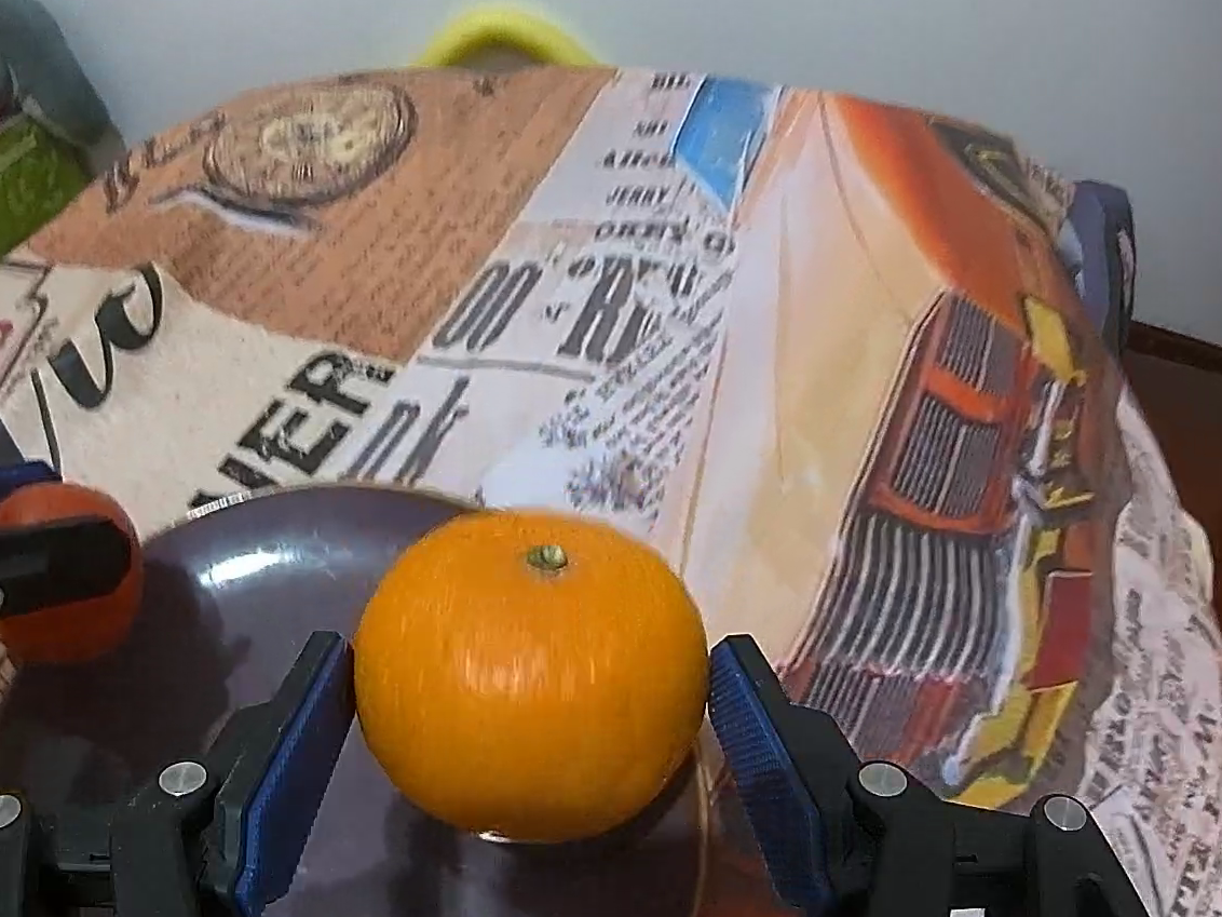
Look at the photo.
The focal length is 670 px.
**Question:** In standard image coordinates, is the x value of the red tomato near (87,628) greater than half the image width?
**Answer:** no

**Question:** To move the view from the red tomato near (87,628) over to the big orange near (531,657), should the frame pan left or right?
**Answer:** right

